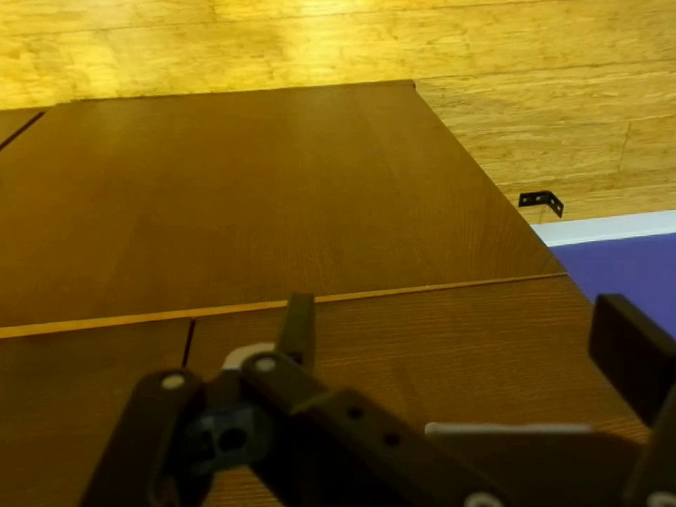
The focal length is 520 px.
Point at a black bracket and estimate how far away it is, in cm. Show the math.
Position in the image: (531, 198)
Edges: (519, 195), (563, 206)
Span in the image = sqrt((563 - 519)^2 + (206 - 195)^2) = 45 px
Physical span ≈ 12.5 cm
Distance = focal length * physical span / span in the image = 520 * 12.5 / 45 = 144.4 cm
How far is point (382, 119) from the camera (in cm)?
90.9
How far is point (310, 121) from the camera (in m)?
0.910
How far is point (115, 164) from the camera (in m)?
0.757
